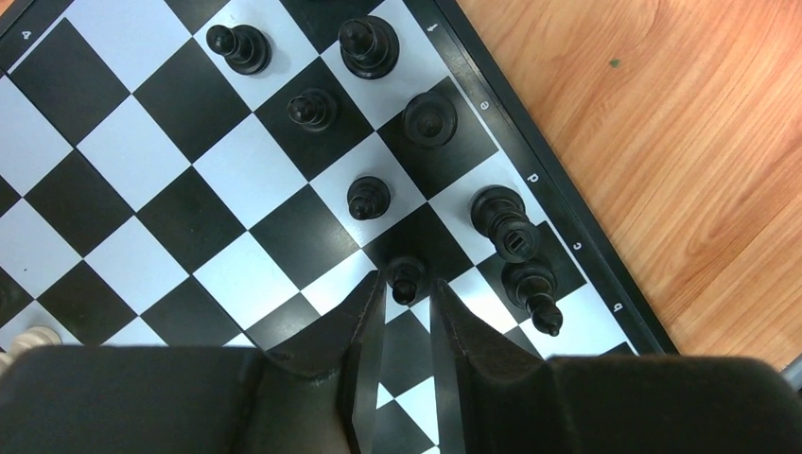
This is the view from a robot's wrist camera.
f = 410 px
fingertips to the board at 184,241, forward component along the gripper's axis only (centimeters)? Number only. 1.7
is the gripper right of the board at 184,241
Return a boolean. True
